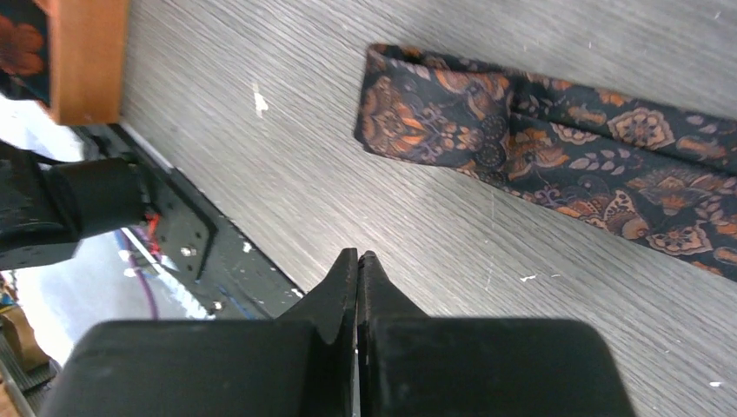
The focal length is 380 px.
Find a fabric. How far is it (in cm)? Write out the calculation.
Location: (615, 158)
Endpoints: (538, 204), (580, 85)
Size in pixels = sqrt((580 - 538)^2 + (204 - 85)^2) = 126 px
Physical size ≈ 5.0 cm
Distance = focal length * physical size / size in pixels = 380 * 5.0 / 126 = 15.1 cm
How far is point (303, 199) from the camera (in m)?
0.247
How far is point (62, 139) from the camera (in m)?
0.417
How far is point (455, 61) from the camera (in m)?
0.169
